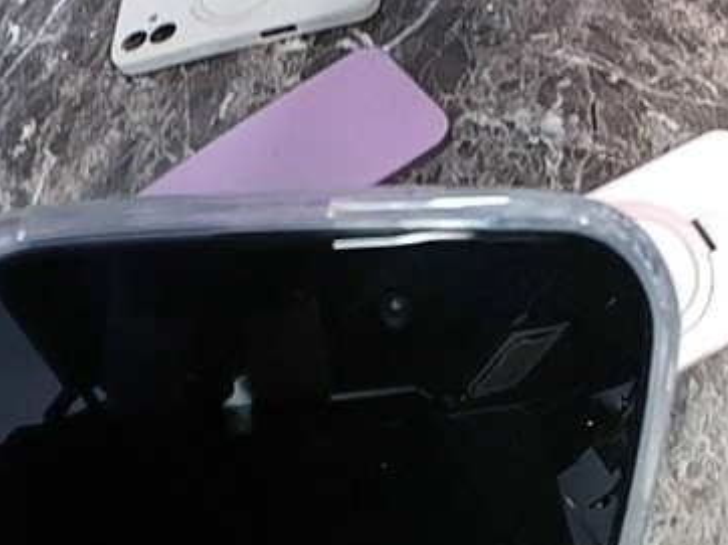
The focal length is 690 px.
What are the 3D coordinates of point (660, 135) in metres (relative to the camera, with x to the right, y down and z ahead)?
(0.126, -0.060, 0.273)

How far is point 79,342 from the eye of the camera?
2.32 inches

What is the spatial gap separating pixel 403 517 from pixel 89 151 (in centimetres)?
32.3

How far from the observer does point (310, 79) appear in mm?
328

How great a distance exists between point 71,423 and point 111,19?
15.49 inches

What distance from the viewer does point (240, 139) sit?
0.312 meters

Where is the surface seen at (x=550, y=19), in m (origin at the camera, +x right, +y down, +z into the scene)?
(0.090, -0.123, 0.311)

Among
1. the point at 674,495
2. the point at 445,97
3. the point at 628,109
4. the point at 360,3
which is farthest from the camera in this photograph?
the point at 360,3

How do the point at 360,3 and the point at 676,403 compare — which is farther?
the point at 360,3

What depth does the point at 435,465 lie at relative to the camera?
7.3cm

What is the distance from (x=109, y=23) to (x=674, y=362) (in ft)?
1.343

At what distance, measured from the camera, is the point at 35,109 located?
37.4 centimetres

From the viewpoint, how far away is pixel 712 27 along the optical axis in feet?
0.954

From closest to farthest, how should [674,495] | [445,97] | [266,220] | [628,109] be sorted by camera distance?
[266,220] → [674,495] → [628,109] → [445,97]

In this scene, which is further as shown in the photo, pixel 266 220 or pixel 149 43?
pixel 149 43

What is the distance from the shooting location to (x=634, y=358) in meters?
0.068

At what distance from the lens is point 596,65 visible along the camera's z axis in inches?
11.61

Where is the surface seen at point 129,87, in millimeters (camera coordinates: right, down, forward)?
(-127, -105, 359)

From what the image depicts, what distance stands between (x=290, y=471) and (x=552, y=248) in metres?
0.035

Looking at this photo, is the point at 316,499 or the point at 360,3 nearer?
the point at 316,499

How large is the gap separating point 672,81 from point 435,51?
0.111 m

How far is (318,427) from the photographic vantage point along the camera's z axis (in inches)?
2.73

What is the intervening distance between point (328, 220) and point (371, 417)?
2.3 cm
